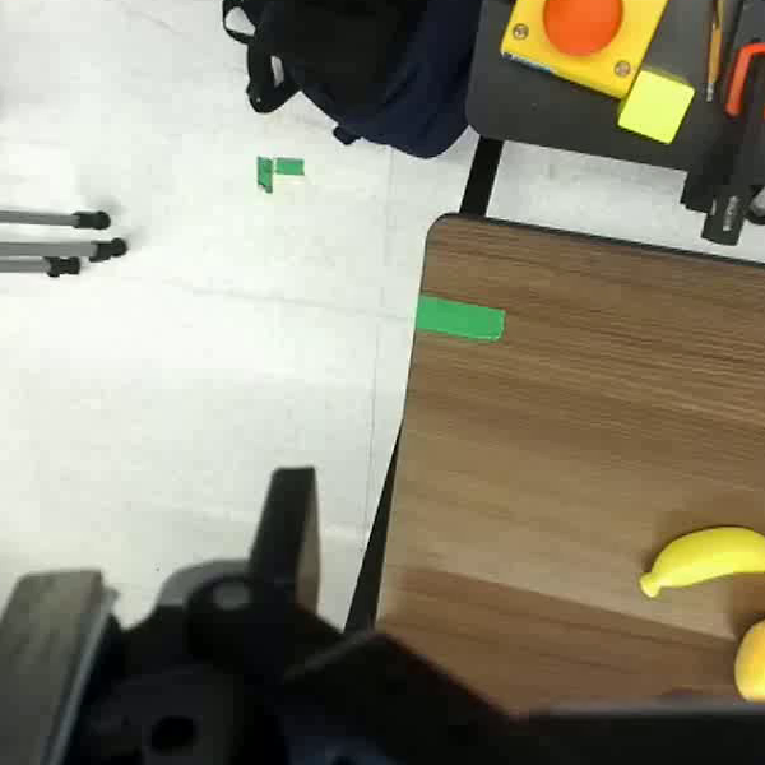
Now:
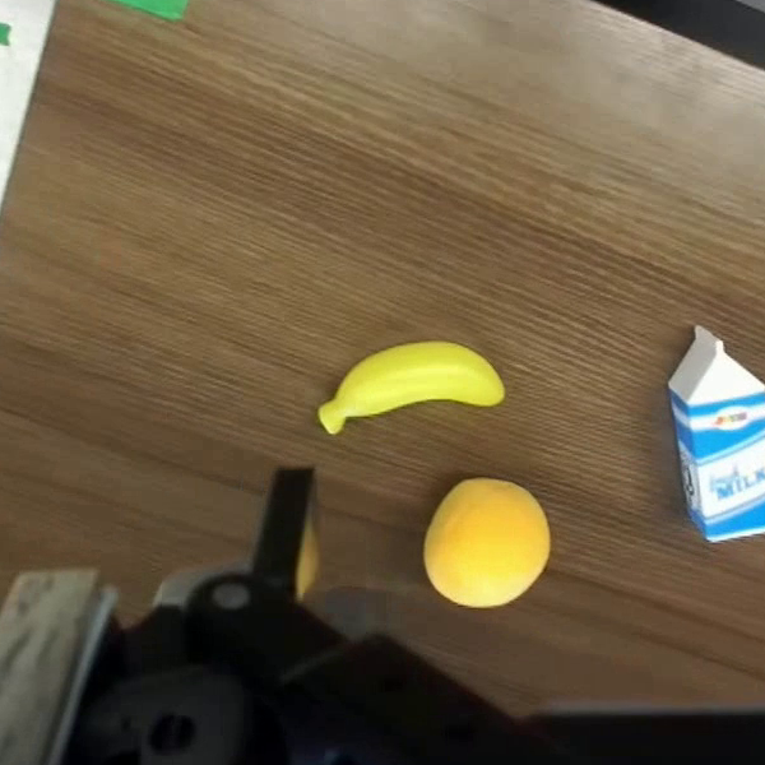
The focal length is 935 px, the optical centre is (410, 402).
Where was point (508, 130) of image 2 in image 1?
[758, 375]
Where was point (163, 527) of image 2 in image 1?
[535, 659]
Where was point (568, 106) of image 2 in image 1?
out of view
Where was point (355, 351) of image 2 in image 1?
[661, 536]
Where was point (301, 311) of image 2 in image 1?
[615, 514]
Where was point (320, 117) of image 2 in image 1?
[611, 386]
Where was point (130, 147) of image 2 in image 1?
[478, 423]
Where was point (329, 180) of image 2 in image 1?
[623, 426]
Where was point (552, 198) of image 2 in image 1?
out of view
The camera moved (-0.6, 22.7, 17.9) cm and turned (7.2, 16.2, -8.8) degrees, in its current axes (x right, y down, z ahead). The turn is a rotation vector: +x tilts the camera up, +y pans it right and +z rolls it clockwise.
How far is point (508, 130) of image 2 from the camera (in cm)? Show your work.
Same point in image 1: (758, 375)
Lens distortion: small
Corrected for the turn = (758, 375) rotated by (-7.2, -16.2, 8.8) degrees = (472, 522)
Shift in y = 522 − 130 = 392 px
Pixels from centre = 522 − 402 = 120 px
Depth = (focal length × move down − pixels from centre × move ahead) / shift = (935 × 22.7 − 120 × 17.9) / 392 = (21224.5 − 2148) / 392 = 19076.5 / 392 = 48.7 cm
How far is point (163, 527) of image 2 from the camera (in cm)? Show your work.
Same point in image 1: (535, 659)
Lens distortion: small
Corrected for the turn = (535, 659) rotated by (-7.2, -16.2, 8.8) degrees = (216, 790)
Shift in y = 790 − 527 = 263 px
Pixels from centre = 790 − 402 = 388 px
Depth = (focal length × move down − pixels from centre × move ahead) / shift = (935 × 22.7 − 388 × 17.9) / 263 = (21224.5 − 6945.2) / 263 = 14279.3 / 263 = 54.3 cm
